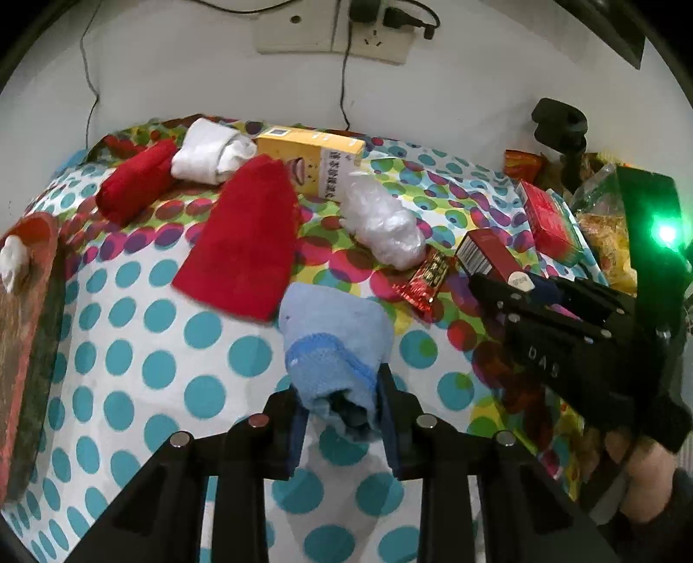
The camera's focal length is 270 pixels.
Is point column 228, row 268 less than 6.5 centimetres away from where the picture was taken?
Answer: No.
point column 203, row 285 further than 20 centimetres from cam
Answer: No.
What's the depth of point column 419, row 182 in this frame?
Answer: 25.4 centimetres.
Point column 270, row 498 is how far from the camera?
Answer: 9.6 centimetres.
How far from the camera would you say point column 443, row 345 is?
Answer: 15.3 centimetres.
